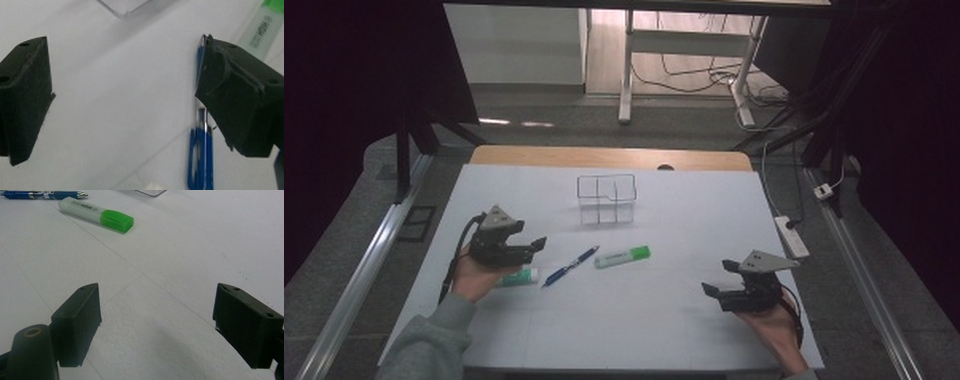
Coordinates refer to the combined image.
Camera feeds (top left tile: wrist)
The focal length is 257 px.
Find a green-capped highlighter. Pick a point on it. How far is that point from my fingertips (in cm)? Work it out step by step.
Where the fingertips would meet: pixel (119, 69), depth: about 10.8 cm
Green-capped highlighter: pixel (267, 21), depth: about 23.0 cm
Forward = object depth - fingertip depth = 23.0 - 10.8 = 12.2 cm
Right of the fingertips: about 14.0 cm
Down from the fingertips: about -4.8 cm
Straight-line distance = sqrt(forward^2 + right^2 + down^2) = sqrt(12.2^2 + 14.0^2 + (-4.8)^2) = 19.2 cm
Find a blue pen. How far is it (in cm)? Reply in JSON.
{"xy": [202, 163], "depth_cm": 17.0}
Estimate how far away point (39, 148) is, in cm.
17.5
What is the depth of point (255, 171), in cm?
17.2
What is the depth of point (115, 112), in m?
0.192
